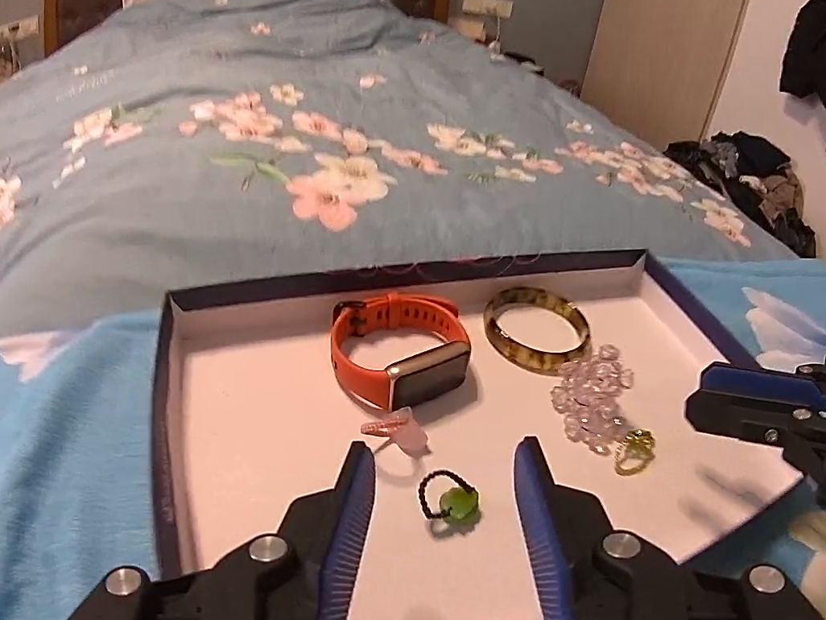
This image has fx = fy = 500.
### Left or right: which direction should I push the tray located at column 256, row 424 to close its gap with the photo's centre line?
right

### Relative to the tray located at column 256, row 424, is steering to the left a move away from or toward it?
toward

